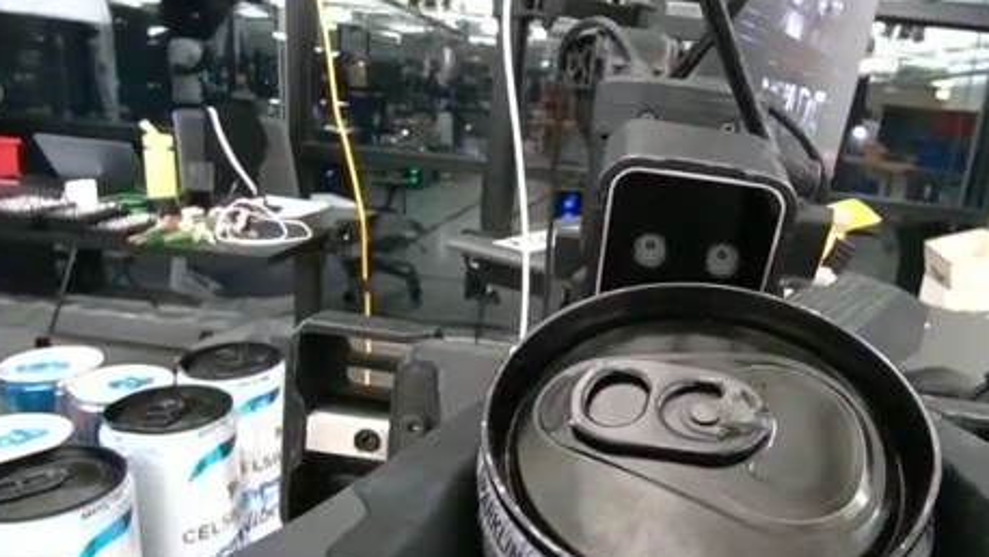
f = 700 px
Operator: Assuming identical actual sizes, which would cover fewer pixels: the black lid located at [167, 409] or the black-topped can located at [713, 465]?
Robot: the black lid
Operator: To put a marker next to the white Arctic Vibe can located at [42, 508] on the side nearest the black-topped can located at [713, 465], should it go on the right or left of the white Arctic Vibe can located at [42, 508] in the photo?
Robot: right
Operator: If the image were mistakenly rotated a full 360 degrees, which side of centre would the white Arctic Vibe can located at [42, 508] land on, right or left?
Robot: left
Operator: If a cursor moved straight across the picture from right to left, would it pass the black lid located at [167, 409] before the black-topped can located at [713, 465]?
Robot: no
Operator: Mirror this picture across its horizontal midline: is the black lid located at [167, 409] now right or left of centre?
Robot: left
